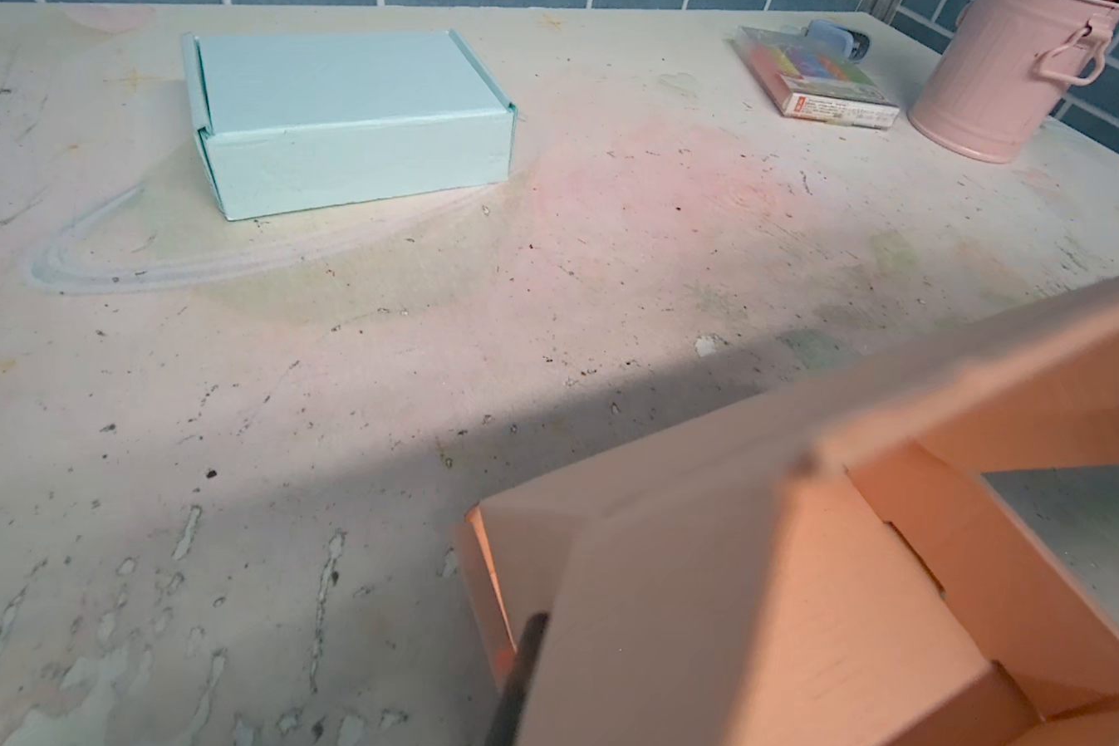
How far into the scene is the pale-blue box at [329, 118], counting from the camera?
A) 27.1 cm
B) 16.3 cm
A
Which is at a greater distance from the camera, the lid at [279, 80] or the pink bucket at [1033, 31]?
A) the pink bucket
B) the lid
A
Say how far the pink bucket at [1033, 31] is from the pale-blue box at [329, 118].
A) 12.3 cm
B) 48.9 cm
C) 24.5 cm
B
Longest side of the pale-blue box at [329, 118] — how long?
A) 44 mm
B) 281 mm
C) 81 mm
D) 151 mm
D
